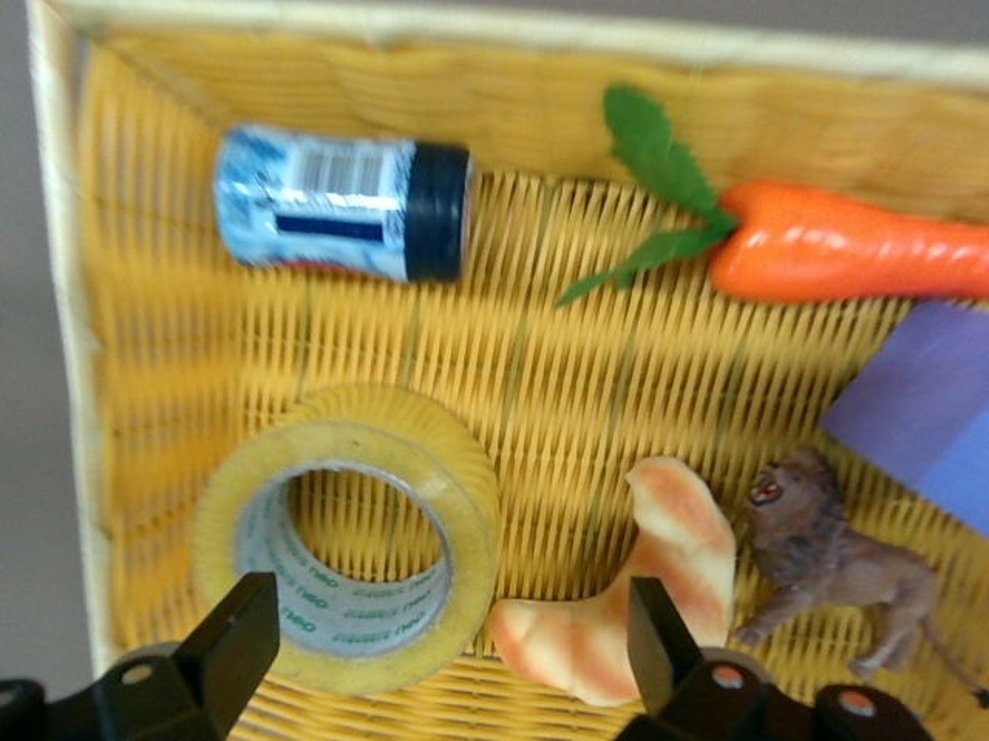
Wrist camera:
Input: Need the closer of the purple block and the tape to the camera.
Output: purple block
Input: Find the real distance, not the image one, between the small dark labelled jar at pixel (x=340, y=206) and the plastic carrot at pixel (x=852, y=243). (in mm)
Output: 170
Input: Please determine how far apart the toy croissant at pixel (x=691, y=553) and the tape at pixel (x=353, y=533) are. (in mm)
Output: 147
Input: In the real world, how wide is the small dark labelled jar in mm?
Output: 42
Input: From where the camera stands, is the toy croissant or the plastic carrot closer?
Output: plastic carrot
